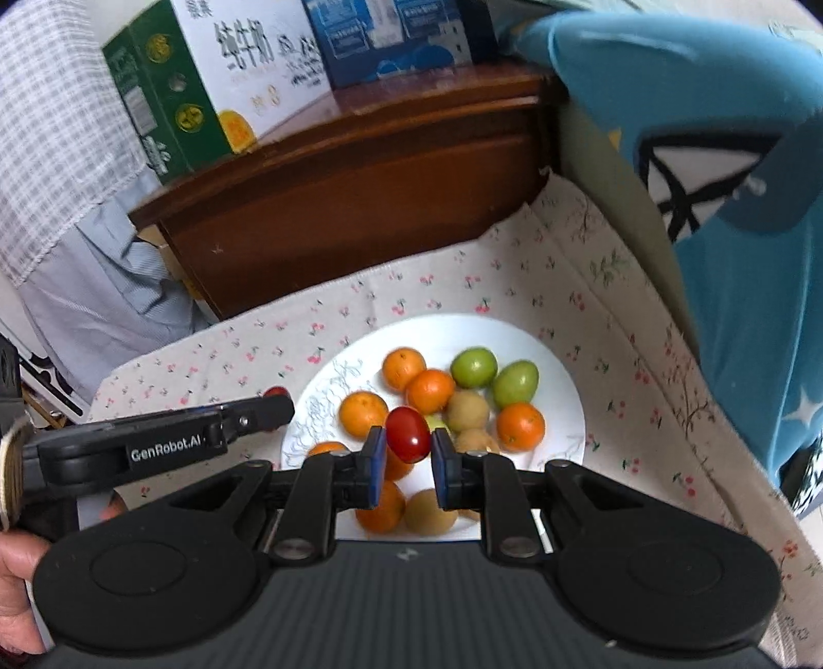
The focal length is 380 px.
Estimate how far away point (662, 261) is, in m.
0.18
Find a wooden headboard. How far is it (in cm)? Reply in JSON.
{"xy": [395, 168], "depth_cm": 34.2}
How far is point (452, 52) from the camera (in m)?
0.39
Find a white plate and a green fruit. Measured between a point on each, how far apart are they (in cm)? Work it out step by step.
White plate: at (441, 335), depth ≈ 30.2 cm
Green fruit: at (472, 368), depth ≈ 25.1 cm
Gap across the image ≈ 2.8 cm
Depth gap = 30.2 − 25.1 = 5.1 cm
Straight-line distance = √(gap across the image² + depth gap²) = √(2.8² + 5.1²) = 5.8 cm
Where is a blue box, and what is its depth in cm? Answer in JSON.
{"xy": [367, 40], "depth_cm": 42.0}
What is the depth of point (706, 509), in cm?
15.1
